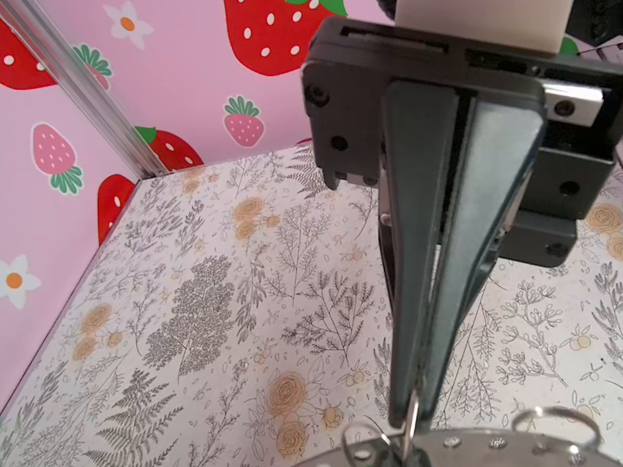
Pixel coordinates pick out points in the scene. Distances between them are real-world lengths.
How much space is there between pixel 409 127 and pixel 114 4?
676mm

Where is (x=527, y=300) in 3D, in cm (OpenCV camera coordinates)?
(20.3, 6.0, 37.2)

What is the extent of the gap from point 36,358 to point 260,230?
0.306m

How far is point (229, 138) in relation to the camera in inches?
31.31

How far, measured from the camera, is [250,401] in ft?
1.425

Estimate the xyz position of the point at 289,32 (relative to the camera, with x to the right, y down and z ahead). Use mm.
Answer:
(-26, -271, 636)

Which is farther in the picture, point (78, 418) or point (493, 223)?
point (78, 418)

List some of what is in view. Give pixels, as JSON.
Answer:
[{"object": "keyring", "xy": [559, 412]}]

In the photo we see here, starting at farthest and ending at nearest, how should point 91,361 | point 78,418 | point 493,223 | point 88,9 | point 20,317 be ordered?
point 88,9 → point 20,317 → point 91,361 → point 78,418 → point 493,223

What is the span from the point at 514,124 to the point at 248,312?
17.17 inches

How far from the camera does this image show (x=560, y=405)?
1.008 ft

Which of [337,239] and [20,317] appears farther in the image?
[20,317]

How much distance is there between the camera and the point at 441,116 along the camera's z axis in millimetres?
109

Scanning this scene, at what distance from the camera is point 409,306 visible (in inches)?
3.84

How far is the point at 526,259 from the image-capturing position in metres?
0.151

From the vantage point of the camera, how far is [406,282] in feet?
0.326

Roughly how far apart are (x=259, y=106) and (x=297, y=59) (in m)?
0.108

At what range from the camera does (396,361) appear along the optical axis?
0.095 metres
